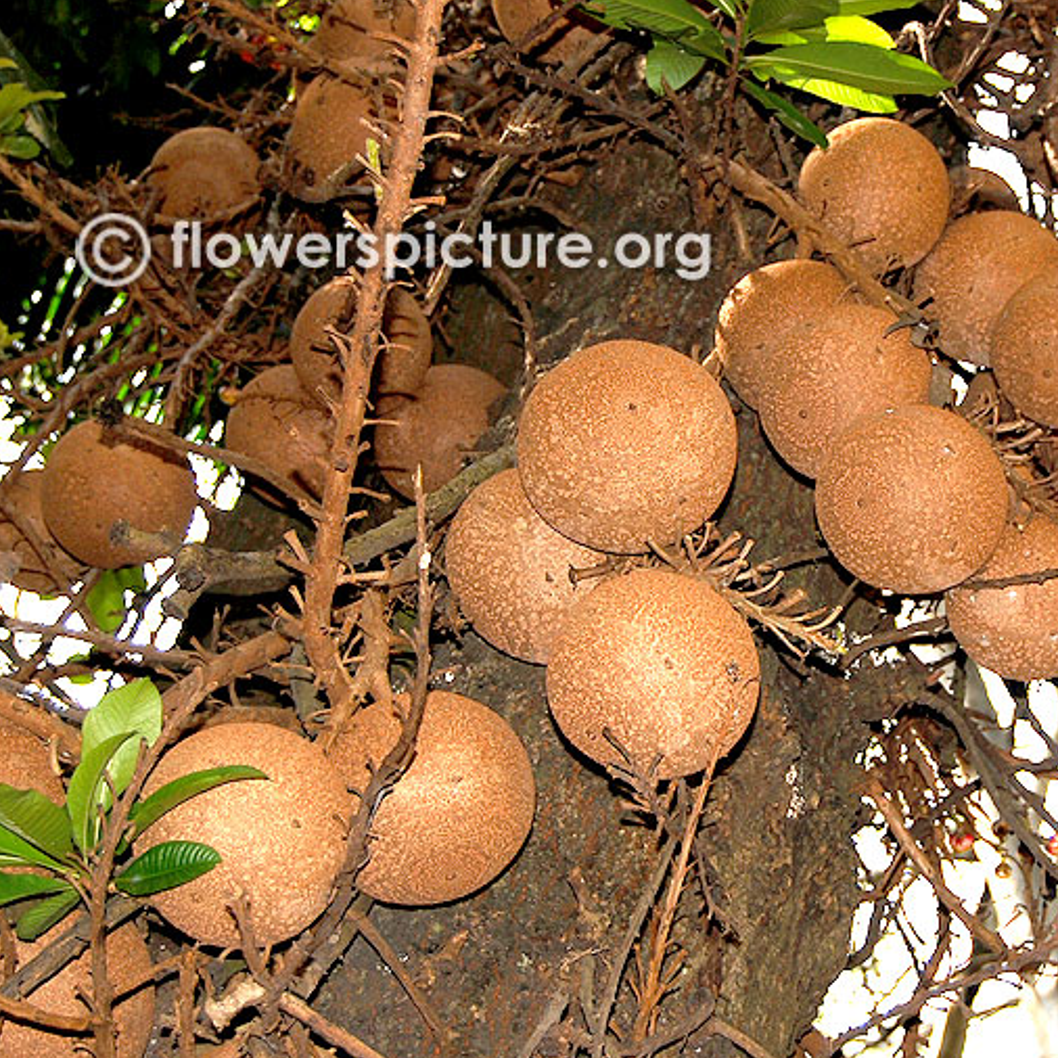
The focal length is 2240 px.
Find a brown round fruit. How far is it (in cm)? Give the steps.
Pixel: (254, 833)
Endpoints: (239, 944), (262, 724)
Size in pixels = sqrt((262 - 239)^2 + (944 - 724)^2) = 221 px
Actual size ≈ 16.1 cm
Distance from the camera = focal length * actual size / size in pixels = 2240 * 16.1 / 221 = 163.2 cm
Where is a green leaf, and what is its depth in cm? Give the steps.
Pixel: (849, 67)
Endpoints: (749, 61), (944, 80)
Size in pixels = sqrt((944 - 749)^2 + (80 - 61)^2) = 196 px
Actual size ≈ 17.3 cm
Distance from the camera = focal length * actual size / size in pixels = 2240 * 17.3 / 196 = 197.7 cm
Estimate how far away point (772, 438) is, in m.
2.044
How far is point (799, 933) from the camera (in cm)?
196.2
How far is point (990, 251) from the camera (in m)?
2.161
